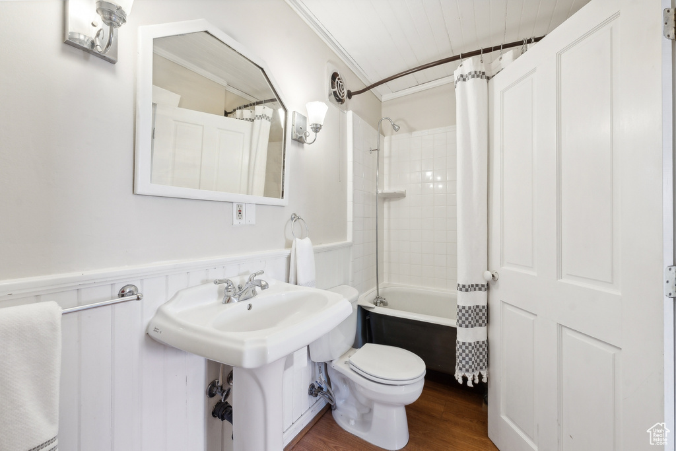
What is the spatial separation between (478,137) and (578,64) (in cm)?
48

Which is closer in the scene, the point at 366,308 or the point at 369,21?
the point at 369,21

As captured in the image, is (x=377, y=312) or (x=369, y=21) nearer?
(x=369, y=21)

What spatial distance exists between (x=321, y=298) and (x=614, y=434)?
111 cm

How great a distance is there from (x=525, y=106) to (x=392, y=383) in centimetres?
151

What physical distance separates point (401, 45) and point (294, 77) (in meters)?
0.93

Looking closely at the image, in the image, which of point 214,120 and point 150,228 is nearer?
point 150,228

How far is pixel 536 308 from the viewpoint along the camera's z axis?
1183mm

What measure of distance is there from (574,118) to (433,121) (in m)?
1.52

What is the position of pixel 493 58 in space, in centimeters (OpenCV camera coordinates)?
(111, -119, 186)

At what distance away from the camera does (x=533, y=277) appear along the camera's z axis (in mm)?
1203

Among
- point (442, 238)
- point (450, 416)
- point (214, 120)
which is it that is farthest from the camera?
point (442, 238)

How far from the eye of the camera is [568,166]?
1058mm

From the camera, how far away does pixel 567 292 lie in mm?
1061

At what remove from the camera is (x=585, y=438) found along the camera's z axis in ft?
3.23

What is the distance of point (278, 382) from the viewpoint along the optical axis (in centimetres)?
90

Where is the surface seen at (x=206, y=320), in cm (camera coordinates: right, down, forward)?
(-42, 30, 83)

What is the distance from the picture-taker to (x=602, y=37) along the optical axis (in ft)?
3.08

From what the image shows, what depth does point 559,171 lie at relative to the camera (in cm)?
109

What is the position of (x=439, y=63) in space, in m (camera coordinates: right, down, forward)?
(0.70, -1.12, 1.80)

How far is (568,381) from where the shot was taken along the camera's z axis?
1.05 metres

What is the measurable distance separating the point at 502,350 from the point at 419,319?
21.5 inches

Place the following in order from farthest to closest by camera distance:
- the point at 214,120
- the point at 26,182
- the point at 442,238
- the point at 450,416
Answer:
the point at 442,238
the point at 450,416
the point at 214,120
the point at 26,182
